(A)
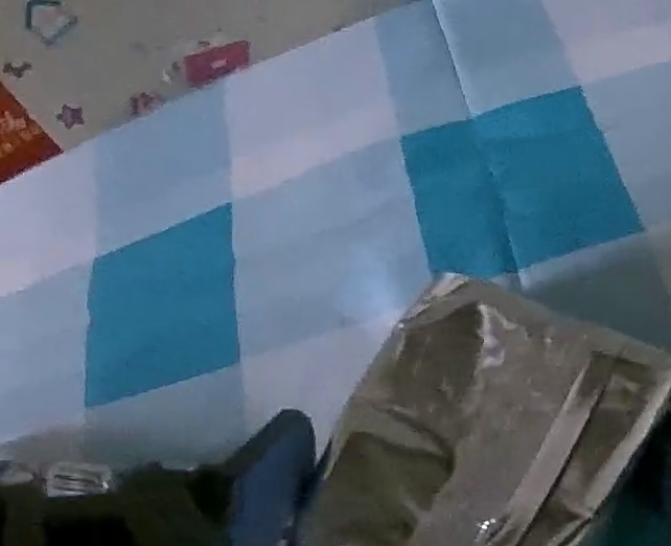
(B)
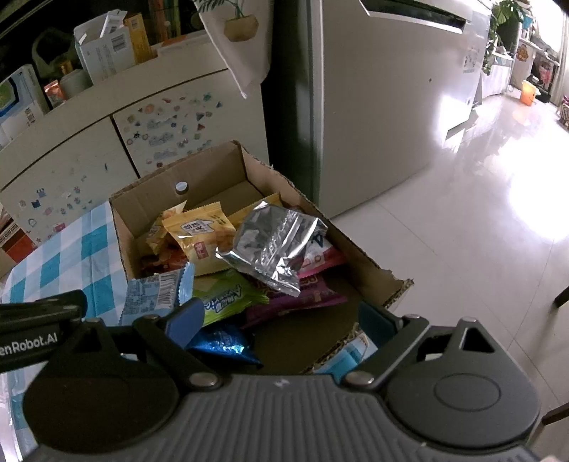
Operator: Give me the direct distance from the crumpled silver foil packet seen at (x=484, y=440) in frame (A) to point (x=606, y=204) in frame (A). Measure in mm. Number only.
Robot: 88
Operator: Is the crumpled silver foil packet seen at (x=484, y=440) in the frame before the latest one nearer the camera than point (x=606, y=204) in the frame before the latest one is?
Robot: yes
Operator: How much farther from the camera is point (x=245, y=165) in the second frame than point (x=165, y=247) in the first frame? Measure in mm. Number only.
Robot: 123
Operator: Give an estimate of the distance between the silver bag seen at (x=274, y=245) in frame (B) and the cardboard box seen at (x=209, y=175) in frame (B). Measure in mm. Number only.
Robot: 188
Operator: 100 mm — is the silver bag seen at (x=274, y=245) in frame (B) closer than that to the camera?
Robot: no
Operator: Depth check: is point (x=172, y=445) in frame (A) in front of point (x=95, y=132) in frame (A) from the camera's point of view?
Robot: yes
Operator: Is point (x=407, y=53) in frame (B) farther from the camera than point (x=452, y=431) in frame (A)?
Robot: yes
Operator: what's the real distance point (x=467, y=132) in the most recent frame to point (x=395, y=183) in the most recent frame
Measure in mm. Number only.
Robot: 773
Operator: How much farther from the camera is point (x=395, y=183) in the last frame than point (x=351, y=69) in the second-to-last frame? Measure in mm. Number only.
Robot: 494
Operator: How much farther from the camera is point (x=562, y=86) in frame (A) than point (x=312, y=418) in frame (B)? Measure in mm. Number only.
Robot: 168
